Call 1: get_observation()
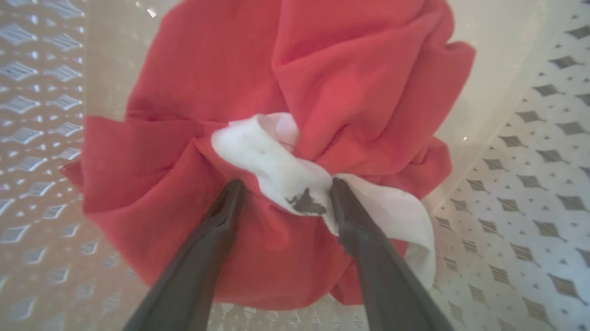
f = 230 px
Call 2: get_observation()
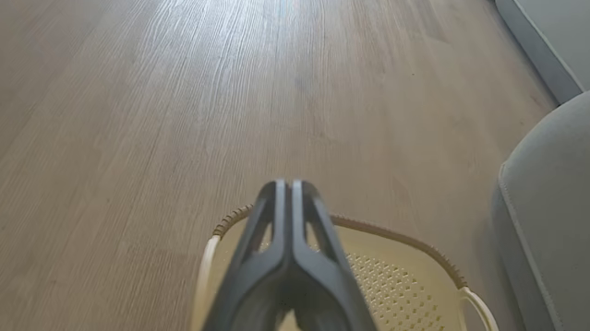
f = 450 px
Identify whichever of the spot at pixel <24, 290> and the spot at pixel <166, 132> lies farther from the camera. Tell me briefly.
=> The spot at pixel <166, 132>.
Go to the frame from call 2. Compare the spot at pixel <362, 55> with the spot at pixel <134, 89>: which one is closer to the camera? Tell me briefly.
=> The nearer one is the spot at pixel <134, 89>.
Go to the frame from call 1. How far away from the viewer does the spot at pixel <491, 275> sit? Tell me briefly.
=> Somewhere near 9.4 cm.
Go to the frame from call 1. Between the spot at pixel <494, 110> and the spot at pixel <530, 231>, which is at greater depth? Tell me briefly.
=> The spot at pixel <494, 110>.
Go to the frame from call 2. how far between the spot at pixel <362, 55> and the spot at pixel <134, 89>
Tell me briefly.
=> I'd say 57.0 cm.
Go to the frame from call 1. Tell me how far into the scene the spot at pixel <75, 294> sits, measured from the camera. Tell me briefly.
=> I'd estimate 9.5 cm.
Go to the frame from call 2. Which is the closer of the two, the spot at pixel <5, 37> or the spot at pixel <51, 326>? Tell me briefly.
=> The closer one is the spot at pixel <51, 326>.
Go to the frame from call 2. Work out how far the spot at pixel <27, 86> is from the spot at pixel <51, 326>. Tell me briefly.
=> ~39.8 cm
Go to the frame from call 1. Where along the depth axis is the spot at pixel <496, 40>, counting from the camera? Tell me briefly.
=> I'd say 9.9 cm.
